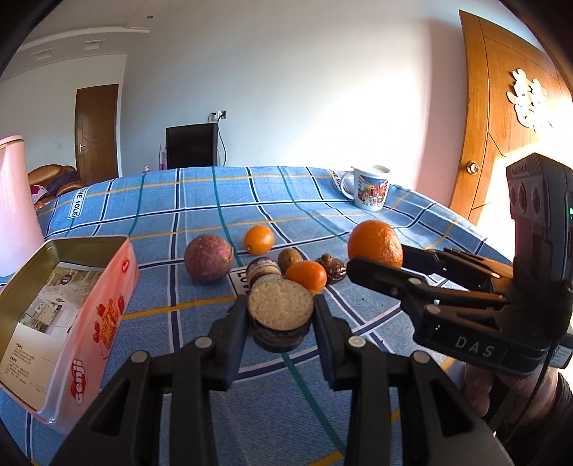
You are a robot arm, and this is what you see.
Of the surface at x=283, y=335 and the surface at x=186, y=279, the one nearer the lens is the surface at x=283, y=335.
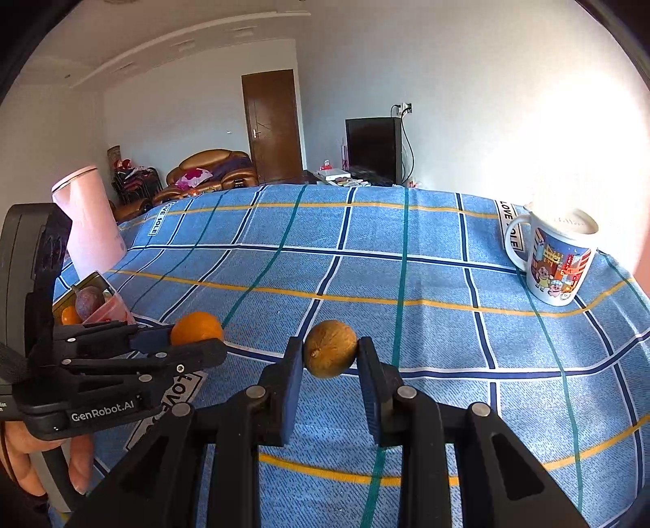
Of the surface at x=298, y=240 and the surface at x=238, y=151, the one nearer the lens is the surface at x=298, y=240.
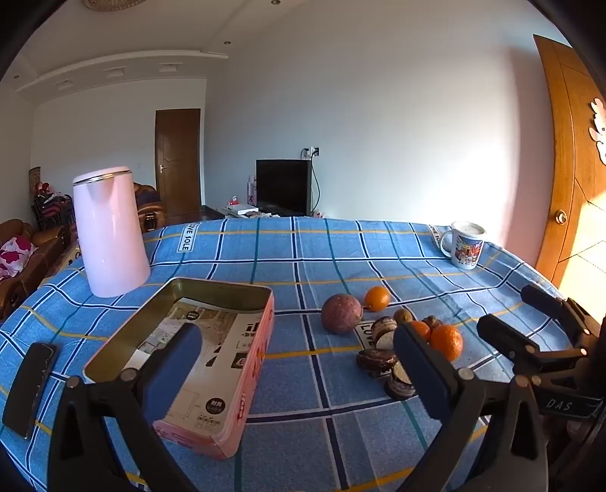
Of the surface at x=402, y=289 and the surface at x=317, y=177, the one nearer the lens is the surface at x=402, y=289.
